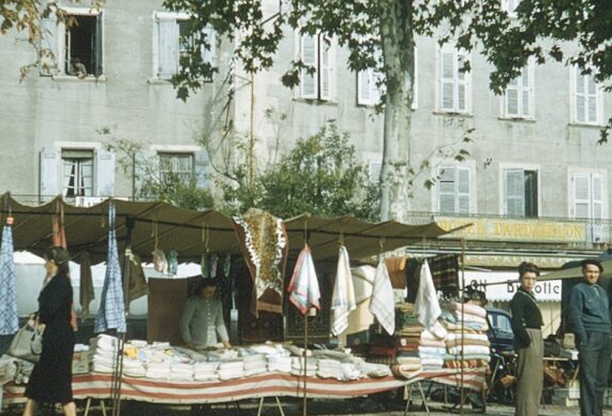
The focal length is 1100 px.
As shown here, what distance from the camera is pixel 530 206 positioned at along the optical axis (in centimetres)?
2982

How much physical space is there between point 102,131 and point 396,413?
15.7m

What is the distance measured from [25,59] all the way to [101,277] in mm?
5752

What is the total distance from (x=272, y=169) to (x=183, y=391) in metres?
14.7

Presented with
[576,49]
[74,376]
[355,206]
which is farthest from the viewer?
[576,49]

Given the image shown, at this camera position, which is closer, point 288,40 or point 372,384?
point 372,384

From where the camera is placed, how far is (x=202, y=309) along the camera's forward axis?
42.2ft

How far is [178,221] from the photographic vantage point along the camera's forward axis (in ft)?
38.1

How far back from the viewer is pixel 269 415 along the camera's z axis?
1220cm

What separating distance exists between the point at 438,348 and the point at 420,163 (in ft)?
52.7

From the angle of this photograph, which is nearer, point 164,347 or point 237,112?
point 164,347

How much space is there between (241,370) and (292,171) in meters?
13.8

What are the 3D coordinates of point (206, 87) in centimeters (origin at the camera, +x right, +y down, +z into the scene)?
(-242, -293, 2672)

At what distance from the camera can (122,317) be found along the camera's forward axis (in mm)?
10563

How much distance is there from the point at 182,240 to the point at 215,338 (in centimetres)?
143

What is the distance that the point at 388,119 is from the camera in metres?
15.4

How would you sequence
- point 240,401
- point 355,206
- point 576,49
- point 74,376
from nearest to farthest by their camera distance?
point 74,376, point 240,401, point 355,206, point 576,49

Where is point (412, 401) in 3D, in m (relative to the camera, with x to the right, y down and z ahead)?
(1.28, 2.34, 13.32)

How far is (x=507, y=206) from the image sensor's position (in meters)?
29.4

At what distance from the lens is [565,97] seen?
1192 inches

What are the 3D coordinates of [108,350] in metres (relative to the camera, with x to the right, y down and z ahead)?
(-1.95, 1.40, 10.89)

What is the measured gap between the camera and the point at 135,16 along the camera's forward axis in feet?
88.0

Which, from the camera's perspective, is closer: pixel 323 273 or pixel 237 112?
pixel 323 273
